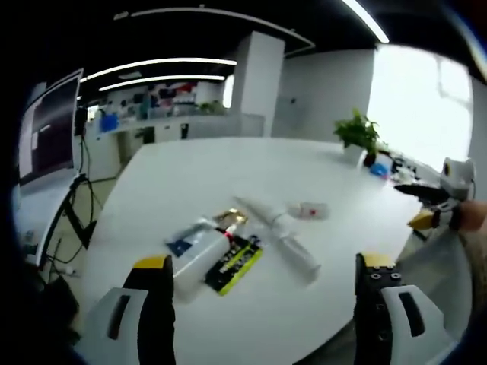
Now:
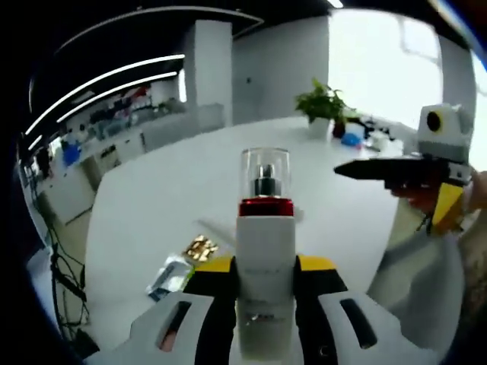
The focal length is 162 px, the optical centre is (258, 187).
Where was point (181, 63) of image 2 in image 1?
[231, 69]
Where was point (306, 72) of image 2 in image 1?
[347, 102]
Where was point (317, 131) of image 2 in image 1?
[350, 156]
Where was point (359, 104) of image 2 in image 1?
[393, 141]
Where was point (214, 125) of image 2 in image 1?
[253, 133]
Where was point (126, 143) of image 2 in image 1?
[165, 128]
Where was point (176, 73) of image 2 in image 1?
[224, 78]
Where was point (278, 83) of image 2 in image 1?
[320, 108]
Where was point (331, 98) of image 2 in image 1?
[367, 128]
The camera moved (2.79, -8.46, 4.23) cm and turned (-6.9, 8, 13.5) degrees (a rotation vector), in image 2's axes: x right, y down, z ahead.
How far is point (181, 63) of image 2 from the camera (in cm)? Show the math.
In image 1: (231, 69)
Lens distortion: too large to triangulate
Depth ≈ 330.4 cm
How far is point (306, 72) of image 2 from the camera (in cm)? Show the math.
In image 1: (347, 102)
Lens distortion: too large to triangulate
Depth ≈ 195.6 cm
